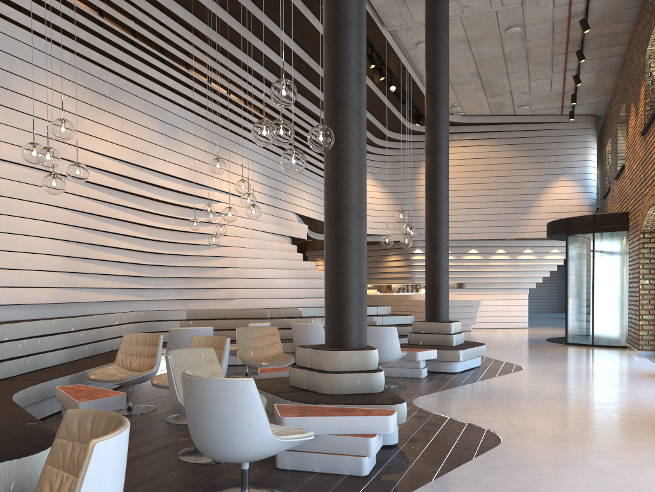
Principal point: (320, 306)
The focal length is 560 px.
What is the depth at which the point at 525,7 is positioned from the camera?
9.87 meters

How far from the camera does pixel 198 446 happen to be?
303cm

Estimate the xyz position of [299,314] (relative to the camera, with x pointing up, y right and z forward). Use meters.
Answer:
(-0.13, -0.38, 10.15)

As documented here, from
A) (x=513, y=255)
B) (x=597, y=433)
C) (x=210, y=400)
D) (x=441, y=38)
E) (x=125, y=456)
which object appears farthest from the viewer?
(x=513, y=255)

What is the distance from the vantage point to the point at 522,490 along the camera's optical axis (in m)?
3.36

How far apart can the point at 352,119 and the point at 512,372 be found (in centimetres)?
503

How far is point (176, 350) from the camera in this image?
169 inches

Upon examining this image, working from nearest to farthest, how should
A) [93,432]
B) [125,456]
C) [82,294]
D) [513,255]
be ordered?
[125,456] < [93,432] < [82,294] < [513,255]

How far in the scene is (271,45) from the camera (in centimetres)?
1005

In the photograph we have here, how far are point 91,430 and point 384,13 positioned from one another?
382 inches

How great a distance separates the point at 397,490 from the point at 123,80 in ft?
20.5

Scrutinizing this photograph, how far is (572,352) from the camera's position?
10.9 meters

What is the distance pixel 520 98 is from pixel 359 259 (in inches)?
469

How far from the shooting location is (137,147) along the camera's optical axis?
743 centimetres

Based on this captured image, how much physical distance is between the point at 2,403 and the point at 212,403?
2269 mm

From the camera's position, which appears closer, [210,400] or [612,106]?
[210,400]

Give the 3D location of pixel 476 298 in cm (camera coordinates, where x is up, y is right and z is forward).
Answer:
(26, 491, 1782)

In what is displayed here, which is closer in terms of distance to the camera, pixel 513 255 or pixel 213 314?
pixel 213 314

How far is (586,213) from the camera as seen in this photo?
1599cm

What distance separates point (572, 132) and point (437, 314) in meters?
10.2

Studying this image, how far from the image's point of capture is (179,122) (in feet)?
27.2

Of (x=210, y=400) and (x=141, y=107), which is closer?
(x=210, y=400)

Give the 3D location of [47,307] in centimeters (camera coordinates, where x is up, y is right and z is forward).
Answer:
(0, -313, 645)
